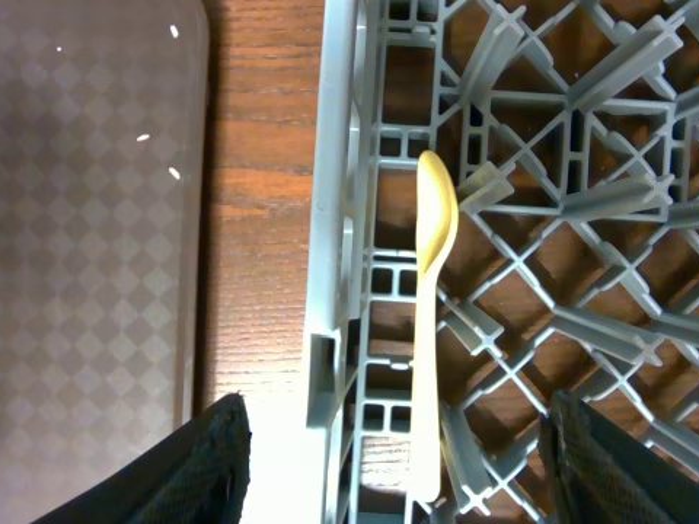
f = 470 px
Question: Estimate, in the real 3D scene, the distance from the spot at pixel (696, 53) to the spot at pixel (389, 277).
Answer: 19.7 cm or so.

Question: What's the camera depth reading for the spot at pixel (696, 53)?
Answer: The depth is 22.8 cm.

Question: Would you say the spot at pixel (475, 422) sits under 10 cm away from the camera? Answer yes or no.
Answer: No.

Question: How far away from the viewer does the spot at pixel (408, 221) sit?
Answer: Roughly 24.5 cm.

